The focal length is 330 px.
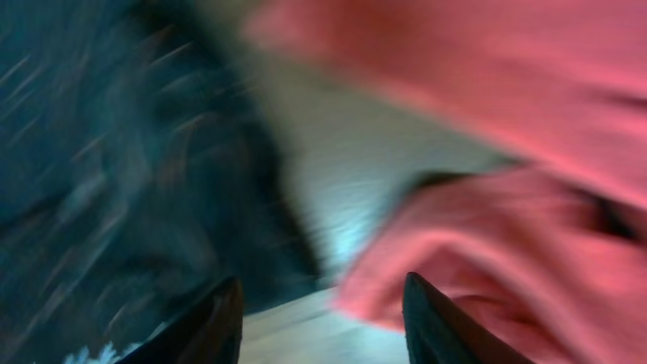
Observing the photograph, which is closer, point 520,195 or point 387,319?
point 520,195

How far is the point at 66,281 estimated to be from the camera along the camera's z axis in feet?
0.802

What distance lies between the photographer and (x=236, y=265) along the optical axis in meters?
0.201

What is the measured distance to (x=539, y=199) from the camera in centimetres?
14.8

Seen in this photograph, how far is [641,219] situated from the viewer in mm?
140

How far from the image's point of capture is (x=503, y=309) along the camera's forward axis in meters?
0.158

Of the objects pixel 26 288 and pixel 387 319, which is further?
pixel 26 288

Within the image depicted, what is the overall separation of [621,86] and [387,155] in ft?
0.309

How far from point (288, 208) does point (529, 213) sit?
0.386 ft

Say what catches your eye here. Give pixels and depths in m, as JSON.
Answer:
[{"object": "jersey", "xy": [102, 152], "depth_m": 0.199}, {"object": "coral-red garments", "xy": [485, 121], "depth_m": 0.143}]

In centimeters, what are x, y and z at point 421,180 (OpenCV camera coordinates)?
(4.8, 0.0, 15.8)

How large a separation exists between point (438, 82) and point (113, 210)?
207mm

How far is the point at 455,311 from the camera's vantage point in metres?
0.070

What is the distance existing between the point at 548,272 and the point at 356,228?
9.1cm

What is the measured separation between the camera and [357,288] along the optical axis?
0.600 feet

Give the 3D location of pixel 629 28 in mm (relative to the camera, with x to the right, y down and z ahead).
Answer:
(115, -57, 122)

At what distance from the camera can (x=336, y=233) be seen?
17.8cm

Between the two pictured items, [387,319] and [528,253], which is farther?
[387,319]
